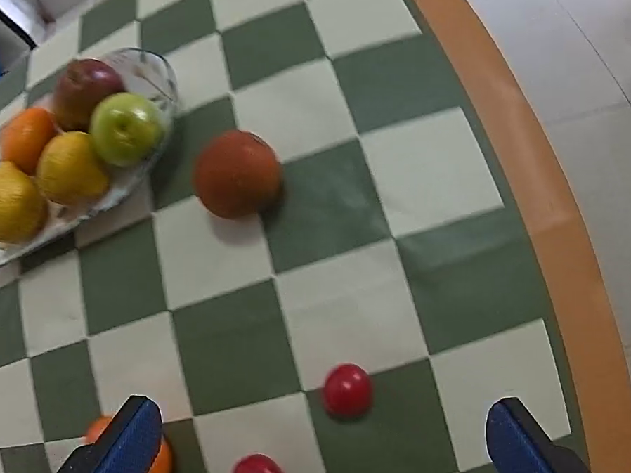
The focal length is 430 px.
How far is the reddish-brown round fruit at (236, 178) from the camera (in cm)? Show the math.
Actual span ≈ 5.4 cm
Edge pixels: (207, 209), (269, 146)
Apparent span = √((269 − 207)² + (209 − 146)²) = 88 px
Distance from the camera = focal length × actual span ÷ apparent span = 430 × 5.4 ÷ 88 = 26.4 cm
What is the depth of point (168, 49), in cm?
33.6
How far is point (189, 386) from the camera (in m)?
0.280
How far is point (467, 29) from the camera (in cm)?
27.9
